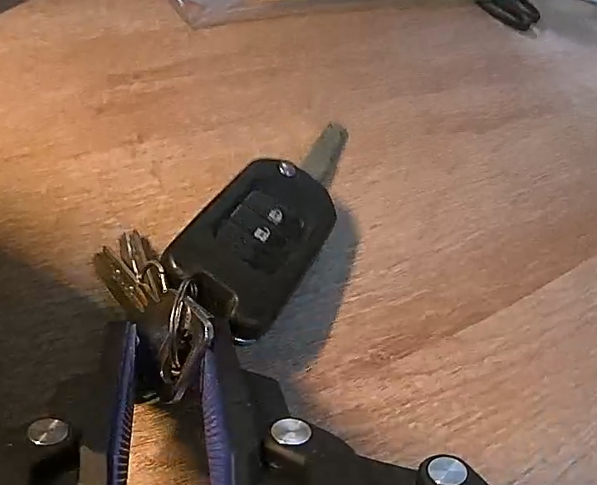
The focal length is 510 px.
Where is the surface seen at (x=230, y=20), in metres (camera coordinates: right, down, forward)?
(-0.031, -0.111, 0.239)

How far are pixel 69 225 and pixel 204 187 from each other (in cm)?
4.9

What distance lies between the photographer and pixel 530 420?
0.516ft

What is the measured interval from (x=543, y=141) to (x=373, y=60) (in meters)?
0.10

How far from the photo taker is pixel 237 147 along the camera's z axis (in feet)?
0.63

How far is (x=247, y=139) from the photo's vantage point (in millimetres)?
196

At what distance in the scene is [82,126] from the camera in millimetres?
180

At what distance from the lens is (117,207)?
16.4cm

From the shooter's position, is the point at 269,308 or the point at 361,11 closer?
the point at 269,308

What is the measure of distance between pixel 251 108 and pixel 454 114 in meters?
0.10

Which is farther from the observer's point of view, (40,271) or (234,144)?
(234,144)

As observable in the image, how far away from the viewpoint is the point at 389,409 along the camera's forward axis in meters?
0.15

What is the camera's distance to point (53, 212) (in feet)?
0.51

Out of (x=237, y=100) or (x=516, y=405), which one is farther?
(x=237, y=100)

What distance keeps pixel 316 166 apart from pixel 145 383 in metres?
0.11

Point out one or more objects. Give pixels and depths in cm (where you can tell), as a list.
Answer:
- key ring (177, 329)
- black car key (256, 238): 14.4 cm

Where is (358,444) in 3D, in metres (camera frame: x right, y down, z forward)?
(0.020, 0.058, 0.141)

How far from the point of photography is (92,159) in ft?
0.57
